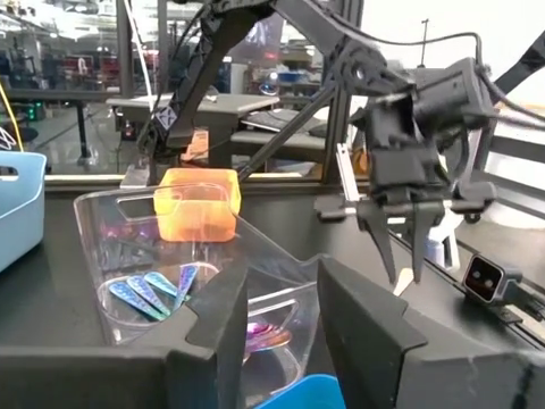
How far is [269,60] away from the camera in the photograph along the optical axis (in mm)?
1465

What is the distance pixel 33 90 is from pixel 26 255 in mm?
3371

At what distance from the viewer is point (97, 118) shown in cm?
330.8

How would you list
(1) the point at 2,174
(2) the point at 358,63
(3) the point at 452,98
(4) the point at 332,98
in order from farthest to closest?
(4) the point at 332,98 → (1) the point at 2,174 → (2) the point at 358,63 → (3) the point at 452,98

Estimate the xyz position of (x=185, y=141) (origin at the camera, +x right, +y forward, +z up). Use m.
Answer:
(-0.171, 0.712, 0.123)

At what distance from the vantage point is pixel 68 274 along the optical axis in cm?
44.0

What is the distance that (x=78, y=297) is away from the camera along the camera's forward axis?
1.312ft

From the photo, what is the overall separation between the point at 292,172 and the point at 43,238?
63.4cm

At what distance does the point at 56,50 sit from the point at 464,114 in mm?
3634

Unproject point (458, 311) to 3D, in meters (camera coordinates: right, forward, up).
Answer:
(0.213, 0.435, -0.124)

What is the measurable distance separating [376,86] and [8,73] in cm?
368.8

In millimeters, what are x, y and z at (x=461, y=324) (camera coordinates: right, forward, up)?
(207, 414, -132)

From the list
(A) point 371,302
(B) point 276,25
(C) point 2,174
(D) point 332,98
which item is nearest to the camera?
(A) point 371,302

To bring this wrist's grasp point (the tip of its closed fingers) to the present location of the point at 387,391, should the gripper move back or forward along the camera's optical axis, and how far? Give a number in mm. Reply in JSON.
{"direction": "back", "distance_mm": 44}

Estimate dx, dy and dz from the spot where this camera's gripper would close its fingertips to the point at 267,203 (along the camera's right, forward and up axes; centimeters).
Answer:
(-1.4, 63.9, 2.1)

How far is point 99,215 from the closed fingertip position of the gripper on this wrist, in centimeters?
35.0

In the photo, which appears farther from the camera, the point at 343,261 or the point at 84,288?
the point at 343,261

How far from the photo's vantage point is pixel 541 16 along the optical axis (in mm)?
2539

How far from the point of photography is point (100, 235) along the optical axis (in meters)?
0.41

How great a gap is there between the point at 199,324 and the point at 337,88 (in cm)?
76.8

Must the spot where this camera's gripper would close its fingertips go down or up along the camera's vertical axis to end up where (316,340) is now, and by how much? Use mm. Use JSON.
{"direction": "down", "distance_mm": 115}

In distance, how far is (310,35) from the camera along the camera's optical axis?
0.49 m

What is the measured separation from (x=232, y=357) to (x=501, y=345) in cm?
40.9

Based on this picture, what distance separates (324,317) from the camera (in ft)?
0.32

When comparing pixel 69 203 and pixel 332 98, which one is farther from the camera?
pixel 332 98

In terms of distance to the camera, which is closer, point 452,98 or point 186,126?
point 452,98

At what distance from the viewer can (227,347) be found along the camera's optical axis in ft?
0.22
